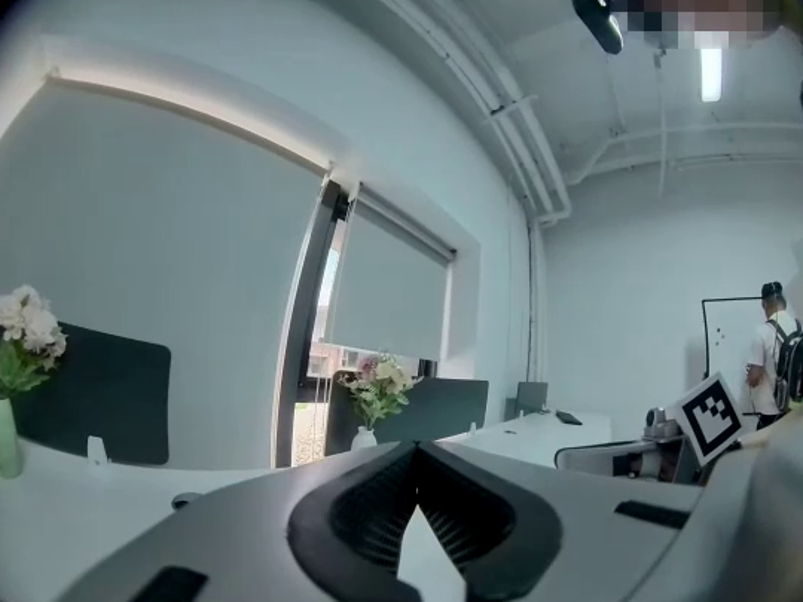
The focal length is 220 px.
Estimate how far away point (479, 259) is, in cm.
115.5
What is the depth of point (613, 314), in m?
1.569
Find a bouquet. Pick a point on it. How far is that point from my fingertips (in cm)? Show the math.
Where the fingertips would meet: at (427, 437), depth ~ 11.0 cm
Bouquet: at (378, 385), depth ~ 49.8 cm
Ahead = object depth - fingertip depth = 49.8 - 11.0 = 38.8 cm
Right of the fingertips ~ -8.3 cm
Down from the fingertips ~ 6.4 cm
Total distance = sqrt(ahead**2 + right**2 + down**2) = sqrt(38.8**2 + (-8.3)**2 + 6.4**2) = 40.2 cm
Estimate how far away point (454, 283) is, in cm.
124.6
